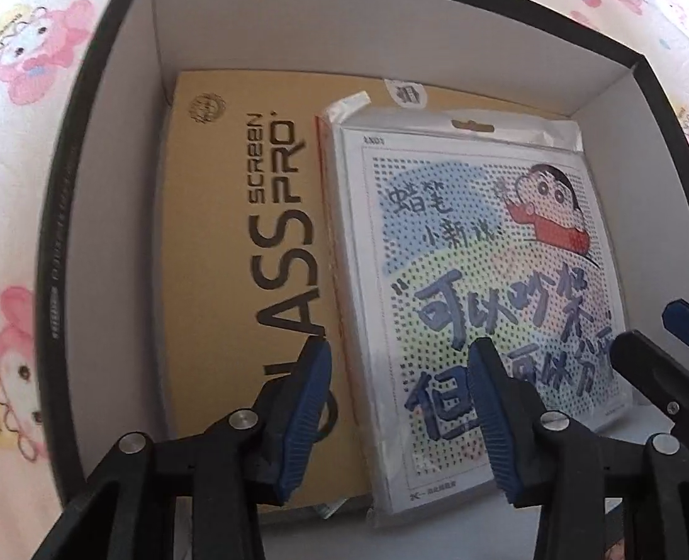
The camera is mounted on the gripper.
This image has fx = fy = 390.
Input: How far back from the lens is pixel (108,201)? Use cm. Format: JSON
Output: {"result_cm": 11.3}
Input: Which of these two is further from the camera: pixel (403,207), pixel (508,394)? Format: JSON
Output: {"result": "pixel (403,207)"}
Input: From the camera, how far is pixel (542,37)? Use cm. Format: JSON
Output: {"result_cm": 16.3}
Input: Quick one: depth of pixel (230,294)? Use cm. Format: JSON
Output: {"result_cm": 15.8}
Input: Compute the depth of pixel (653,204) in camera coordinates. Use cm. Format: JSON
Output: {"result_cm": 19.2}
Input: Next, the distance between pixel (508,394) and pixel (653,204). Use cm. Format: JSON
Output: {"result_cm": 20.7}
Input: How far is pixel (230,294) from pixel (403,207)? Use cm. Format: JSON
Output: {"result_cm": 8.5}
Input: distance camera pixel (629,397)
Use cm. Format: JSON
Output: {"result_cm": 18.6}
